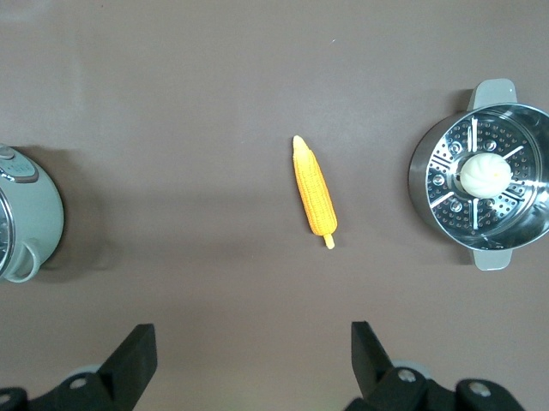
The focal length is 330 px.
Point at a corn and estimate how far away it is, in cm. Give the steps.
Pixel: (313, 190)
Endpoints: (296, 135), (331, 248)
Apparent span = sqrt((331 - 296)^2 + (248 - 135)^2) = 118 px
Real span ≈ 21.3 cm
Distance = focal length * real span / apparent span = 330 * 21.3 / 118 = 59.6 cm
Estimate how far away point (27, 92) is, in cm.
59.7
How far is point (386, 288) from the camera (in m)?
0.630
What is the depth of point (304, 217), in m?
0.619
